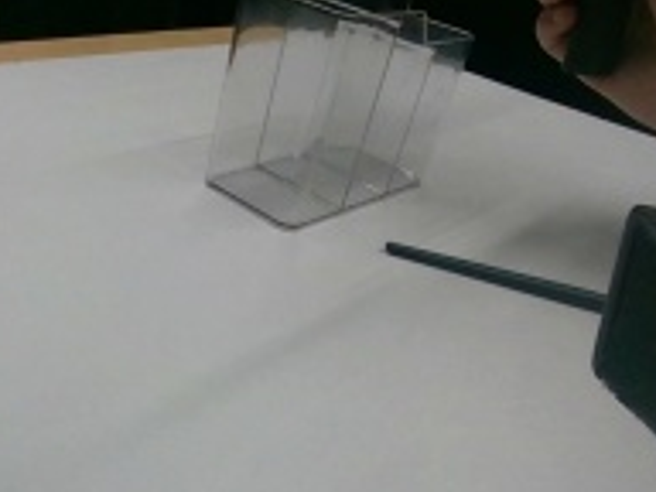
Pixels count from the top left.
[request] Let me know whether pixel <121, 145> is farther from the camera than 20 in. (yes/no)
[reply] No
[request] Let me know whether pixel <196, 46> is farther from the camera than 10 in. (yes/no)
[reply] Yes
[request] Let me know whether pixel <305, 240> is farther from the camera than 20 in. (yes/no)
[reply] No
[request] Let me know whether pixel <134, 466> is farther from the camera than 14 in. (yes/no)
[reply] No
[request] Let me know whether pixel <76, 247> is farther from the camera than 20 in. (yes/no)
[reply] No
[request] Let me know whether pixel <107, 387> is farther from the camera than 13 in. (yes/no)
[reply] No
